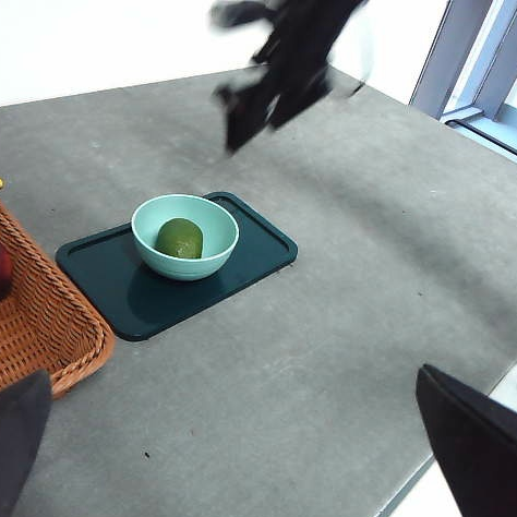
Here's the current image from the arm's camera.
What is the fingertip distance to the wicker basket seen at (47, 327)?
~390 mm
